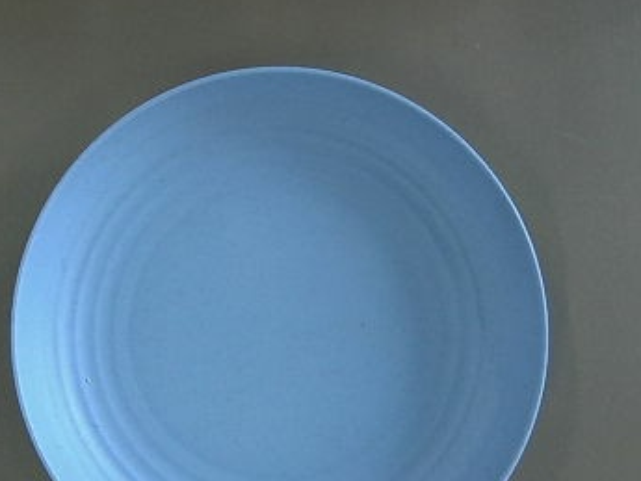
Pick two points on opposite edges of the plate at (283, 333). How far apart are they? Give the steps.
True size ≈ 22.6 cm
Edge pixels: (12, 336), (547, 336)
Size in pixels = 547 - 12 = 535 px
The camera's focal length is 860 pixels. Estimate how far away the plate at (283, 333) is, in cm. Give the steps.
Distance = focal length × true size / size in pixels = 860 × 22.6 / 535 = 36.3 cm
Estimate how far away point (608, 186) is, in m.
0.398
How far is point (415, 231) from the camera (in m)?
0.388
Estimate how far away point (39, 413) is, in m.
0.363
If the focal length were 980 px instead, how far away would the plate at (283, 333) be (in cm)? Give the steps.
Distance = focal length × true size / size in pixels = 980 × 22.6 / 535 = 41.4 cm
